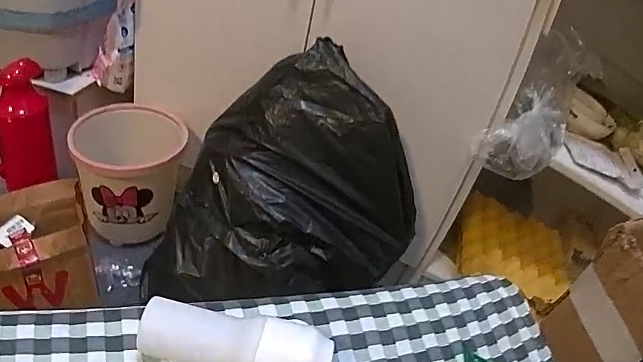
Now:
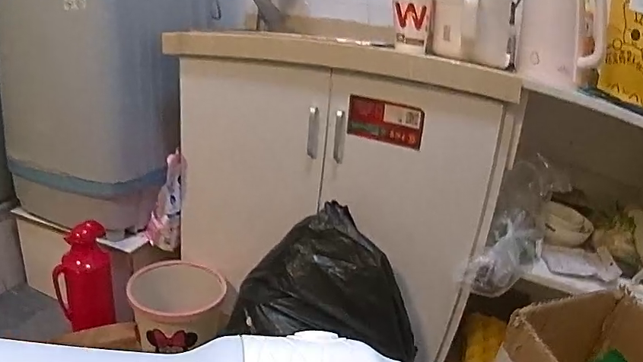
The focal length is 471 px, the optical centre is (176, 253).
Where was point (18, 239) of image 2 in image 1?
out of view
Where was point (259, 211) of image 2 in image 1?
[230, 46]
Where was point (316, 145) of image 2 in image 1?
out of view
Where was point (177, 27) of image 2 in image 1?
out of view
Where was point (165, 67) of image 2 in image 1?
out of view
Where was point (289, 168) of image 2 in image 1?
out of view
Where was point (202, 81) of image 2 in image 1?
out of view
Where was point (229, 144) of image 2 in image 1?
out of view
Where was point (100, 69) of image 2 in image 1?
out of view
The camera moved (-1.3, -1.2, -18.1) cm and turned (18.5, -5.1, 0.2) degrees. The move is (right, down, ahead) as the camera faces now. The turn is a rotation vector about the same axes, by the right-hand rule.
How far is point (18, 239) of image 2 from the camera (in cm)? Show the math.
In image 1: out of view, so can't triangulate
Estimated depth ≈ 147.7 cm
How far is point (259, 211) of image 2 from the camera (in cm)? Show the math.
In image 1: (230, 46)
Lens distortion: too large to triangulate
Estimated depth ≈ 102.9 cm
